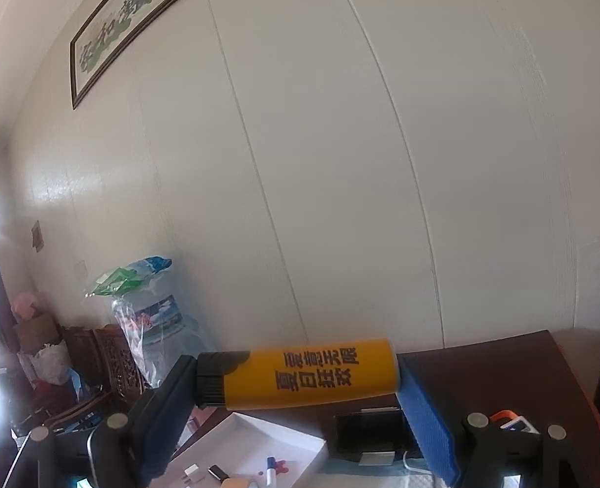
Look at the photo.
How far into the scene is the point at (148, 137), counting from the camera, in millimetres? 852 mm
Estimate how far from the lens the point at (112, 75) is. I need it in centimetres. 87.5 cm
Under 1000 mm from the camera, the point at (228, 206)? yes
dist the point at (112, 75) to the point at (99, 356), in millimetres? 1318 mm
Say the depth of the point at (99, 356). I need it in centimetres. 122.3 cm
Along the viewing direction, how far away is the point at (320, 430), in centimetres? 46.4 cm
